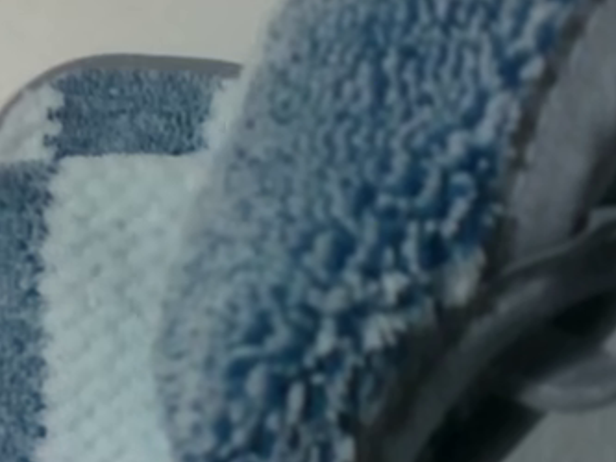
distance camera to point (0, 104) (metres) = 0.307
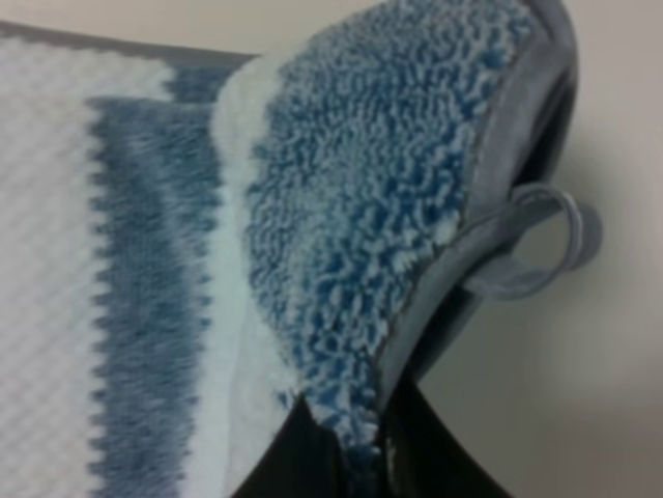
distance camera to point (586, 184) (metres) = 0.256
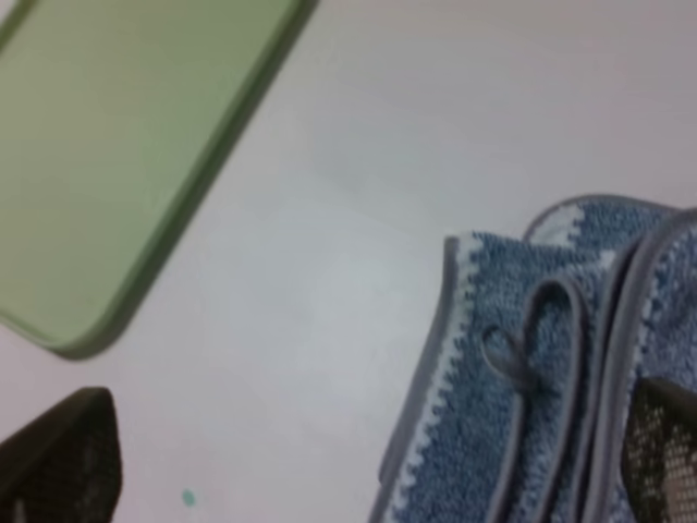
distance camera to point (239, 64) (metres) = 0.406
